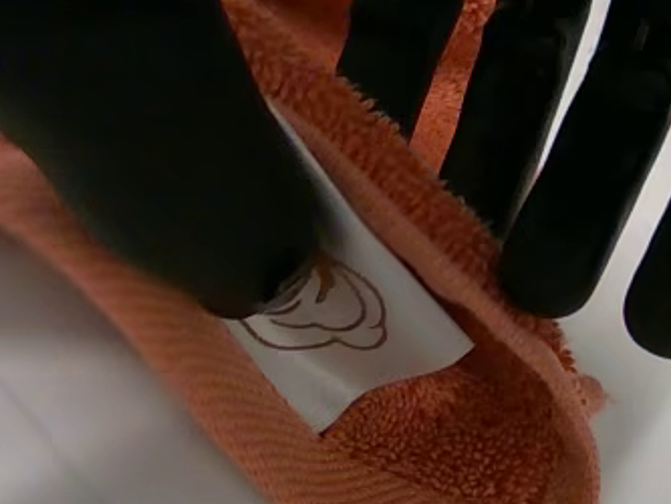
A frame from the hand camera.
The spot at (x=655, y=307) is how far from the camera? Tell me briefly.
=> Along the camera's viewing axis, the spot at (x=655, y=307) is 11.4 centimetres out.
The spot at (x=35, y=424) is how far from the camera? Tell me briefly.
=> Along the camera's viewing axis, the spot at (x=35, y=424) is 12.0 centimetres out.
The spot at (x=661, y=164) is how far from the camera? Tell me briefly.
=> Along the camera's viewing axis, the spot at (x=661, y=164) is 26.3 centimetres out.
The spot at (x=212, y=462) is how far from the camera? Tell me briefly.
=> Along the camera's viewing axis, the spot at (x=212, y=462) is 12.4 centimetres out.
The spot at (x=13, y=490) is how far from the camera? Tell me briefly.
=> Along the camera's viewing axis, the spot at (x=13, y=490) is 11.1 centimetres out.
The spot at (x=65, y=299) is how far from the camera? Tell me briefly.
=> Along the camera's viewing axis, the spot at (x=65, y=299) is 13.7 centimetres out.
